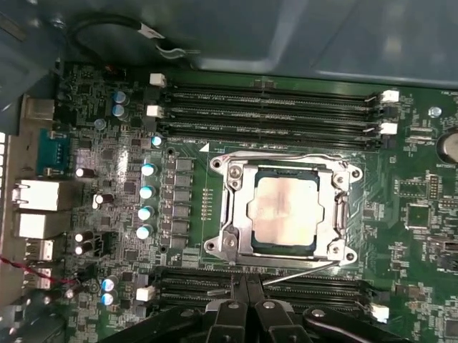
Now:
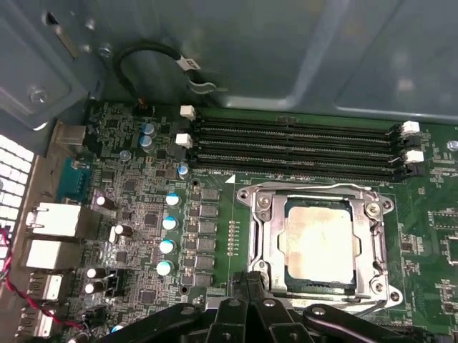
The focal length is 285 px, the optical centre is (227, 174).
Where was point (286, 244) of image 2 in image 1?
[254, 211]
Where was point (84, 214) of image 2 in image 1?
[64, 187]
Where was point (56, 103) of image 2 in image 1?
[14, 88]
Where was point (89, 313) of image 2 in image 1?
[80, 271]
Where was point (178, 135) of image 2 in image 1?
[148, 107]
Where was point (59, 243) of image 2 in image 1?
[44, 216]
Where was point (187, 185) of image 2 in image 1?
[162, 154]
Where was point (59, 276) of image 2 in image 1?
[51, 241]
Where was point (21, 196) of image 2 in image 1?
[1, 177]
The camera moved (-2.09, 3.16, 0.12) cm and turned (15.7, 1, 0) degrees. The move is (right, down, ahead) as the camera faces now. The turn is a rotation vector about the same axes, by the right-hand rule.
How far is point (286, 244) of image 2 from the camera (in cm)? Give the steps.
In image 1: (254, 211)
Lens distortion: small
With the camera's turn undone = (254, 211) rotated by (-15.7, -1, 0) degrees = (251, 295)
Shift in y = 295 - 244 = 51 px
Pixels from centre = 295 - 174 = 121 px
Depth = (focal length × move down - pixels from centre × move ahead) / shift = (285 × 3.16 - 121 × 0.12) / 51 = (900.6 - 14.52) / 51 = 886.08 / 51 = 17.4 cm
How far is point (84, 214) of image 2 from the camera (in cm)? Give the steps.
In image 1: (64, 187)
Lens distortion: small
With the camera's turn undone = (64, 187) rotated by (-15.7, -1, 0) degrees = (48, 269)
Shift in y = 269 - 214 = 55 px
Pixels from centre = 269 - 174 = 95 px
Depth = (focal length × move down - pixels from centre × move ahead) / shift = (285 × 3.16 - 95 × 0.12) / 55 = (900.6 - 11.4) / 55 = 889.2 / 55 = 16.2 cm
